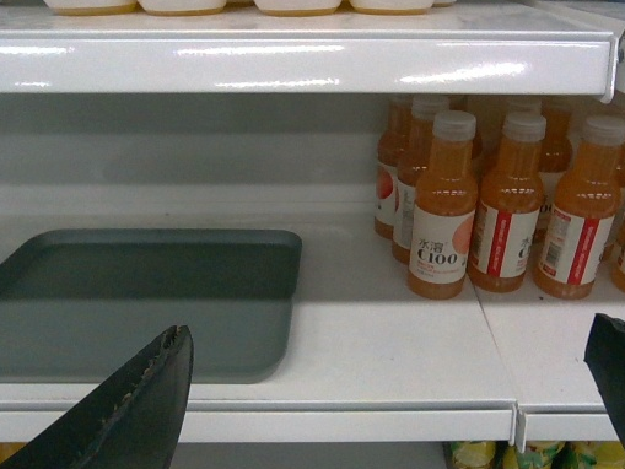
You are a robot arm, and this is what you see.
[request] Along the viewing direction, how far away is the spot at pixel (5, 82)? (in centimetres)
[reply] Approximately 27.3 centimetres.
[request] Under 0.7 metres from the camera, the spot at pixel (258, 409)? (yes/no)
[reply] Yes.
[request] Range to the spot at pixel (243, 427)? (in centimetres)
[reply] Approximately 41.4 centimetres.
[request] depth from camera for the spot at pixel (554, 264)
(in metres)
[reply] Approximately 0.511 metres.
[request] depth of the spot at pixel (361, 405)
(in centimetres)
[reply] Approximately 41.3 centimetres.
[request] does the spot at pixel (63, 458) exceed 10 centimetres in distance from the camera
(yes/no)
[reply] No.
